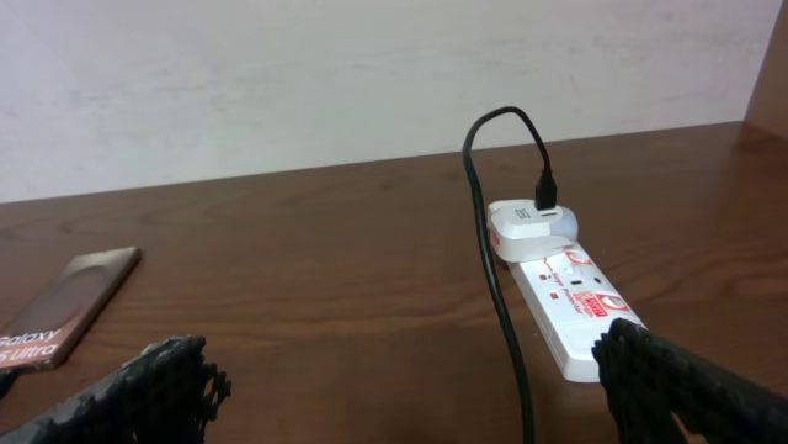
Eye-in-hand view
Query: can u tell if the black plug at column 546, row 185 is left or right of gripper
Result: Right.
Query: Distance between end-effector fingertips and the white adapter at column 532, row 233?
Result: 262 mm.
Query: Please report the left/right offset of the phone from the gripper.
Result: Left by 304 mm.
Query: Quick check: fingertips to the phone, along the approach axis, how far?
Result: 194 mm.
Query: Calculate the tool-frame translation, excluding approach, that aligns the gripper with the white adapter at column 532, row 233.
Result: Right by 115 mm; down by 75 mm.
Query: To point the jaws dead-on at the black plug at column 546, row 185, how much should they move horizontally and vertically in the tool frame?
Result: Right by 127 mm; down by 40 mm.
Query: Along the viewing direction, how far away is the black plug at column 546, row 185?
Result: 331 mm.
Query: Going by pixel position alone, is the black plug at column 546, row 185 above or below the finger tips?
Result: Above.
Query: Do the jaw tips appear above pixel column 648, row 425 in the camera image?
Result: Yes.
